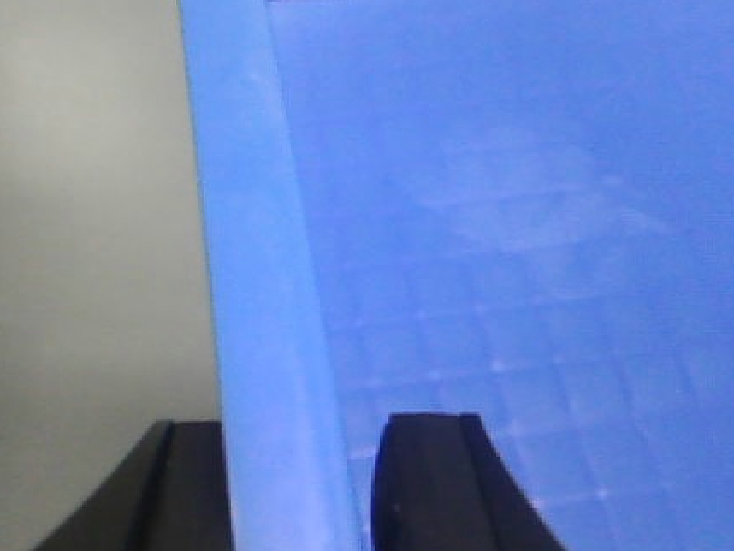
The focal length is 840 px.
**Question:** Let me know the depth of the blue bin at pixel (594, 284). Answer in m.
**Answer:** 0.29 m

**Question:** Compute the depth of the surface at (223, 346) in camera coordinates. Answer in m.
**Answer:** 0.12 m

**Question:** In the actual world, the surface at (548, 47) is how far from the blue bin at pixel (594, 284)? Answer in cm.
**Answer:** 10 cm

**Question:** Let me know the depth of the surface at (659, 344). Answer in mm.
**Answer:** 282 mm

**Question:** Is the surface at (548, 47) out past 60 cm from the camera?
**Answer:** no

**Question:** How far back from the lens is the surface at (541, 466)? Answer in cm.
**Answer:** 27 cm

